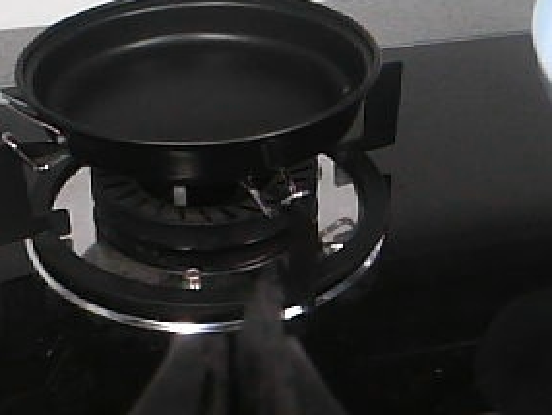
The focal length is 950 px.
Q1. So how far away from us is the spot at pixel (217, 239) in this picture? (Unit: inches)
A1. About 16.3 inches.

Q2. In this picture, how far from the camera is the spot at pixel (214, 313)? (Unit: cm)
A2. About 40.0 centimetres.

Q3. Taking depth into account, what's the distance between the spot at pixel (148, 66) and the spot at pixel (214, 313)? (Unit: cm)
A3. About 14.4 centimetres.

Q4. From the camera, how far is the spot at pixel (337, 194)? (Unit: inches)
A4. About 18.6 inches.

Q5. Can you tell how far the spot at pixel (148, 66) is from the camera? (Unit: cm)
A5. About 47.7 centimetres.

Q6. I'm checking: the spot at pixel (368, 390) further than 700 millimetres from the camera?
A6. No.

